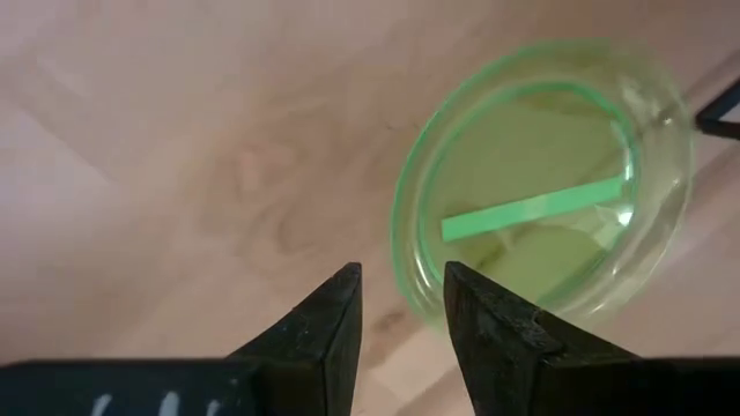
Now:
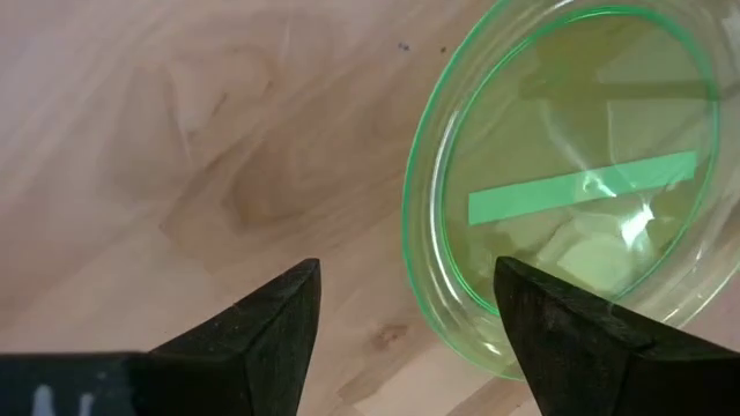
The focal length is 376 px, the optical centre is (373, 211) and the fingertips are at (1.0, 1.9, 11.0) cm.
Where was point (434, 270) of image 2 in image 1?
[418, 276]
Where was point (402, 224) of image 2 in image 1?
[392, 244]
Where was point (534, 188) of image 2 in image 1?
[491, 213]
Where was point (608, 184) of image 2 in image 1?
[550, 206]
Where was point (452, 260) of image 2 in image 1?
[433, 267]
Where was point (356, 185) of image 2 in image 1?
[360, 219]
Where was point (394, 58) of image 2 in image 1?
[382, 134]
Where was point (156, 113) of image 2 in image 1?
[228, 184]
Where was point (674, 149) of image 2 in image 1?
[604, 175]
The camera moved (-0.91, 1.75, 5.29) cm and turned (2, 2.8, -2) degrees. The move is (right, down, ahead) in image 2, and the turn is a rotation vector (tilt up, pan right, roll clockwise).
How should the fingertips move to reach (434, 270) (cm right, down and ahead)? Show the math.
Match in image 1: (418, 276)
Lens distortion: small
With the camera's turn undone = (418, 276) rotated by (-2, -2.8, 2) degrees = (397, 290)
Disparity in x = 397 - 434 = -37 px
Pixels from centre = 397 - 373 = 24 px
Depth = (focal length * move right - pixels from centre * move ahead) / disparity = (376 * (-0.91) - 24 * 5.29) / (-37) = (-342.16 - 126.96) / (-37) = -469.12 / (-37) = 12.7 cm
Right of the camera = (x - centre x) * depth / focal length = (434 - 373) * 12.7 / 376 = 2.1 cm
Down from the camera = (y - centre y) * depth / focal length = (270 - 211) * 12.7 / 376 = 2.0 cm
Offset = (right, down, depth) - fingertips = (2.1, 2.0, 12.7) - (1.0, 1.9, 11.0) = (1.1, 0.1, 1.7) cm
Would the fingertips close on that exact spot? no
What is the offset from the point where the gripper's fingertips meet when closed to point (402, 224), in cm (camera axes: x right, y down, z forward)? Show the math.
Match in image 1: (392, 244)
Lens distortion: small
With the camera's turn undone = (392, 244) rotated by (-2, -2.8, 2) degrees = (372, 258)
Disparity in y = 258 - 224 = 34 px
Pixels from centre = 258 - 211 = 47 px
Depth = (focal length * move down - pixels from centre * move ahead) / disparity = (376 * 1.75 - 47 * 5.29) / 34 = (658 - 248.63) / 34 = 409.37 / 34 = 12.0 cm
Right of the camera = (x - centre x) * depth / focal length = (402 - 373) * 12.0 / 376 = 0.9 cm
Down from the camera = (y - centre y) * depth / focal length = (224 - 211) * 12.0 / 376 = 0.4 cm
Offset = (right, down, depth) - fingertips = (0.9, 0.4, 12.0) - (1.0, 1.9, 11.0) = (-0.1, -1.5, 1.0) cm
Would the fingertips close on that exact spot? maybe
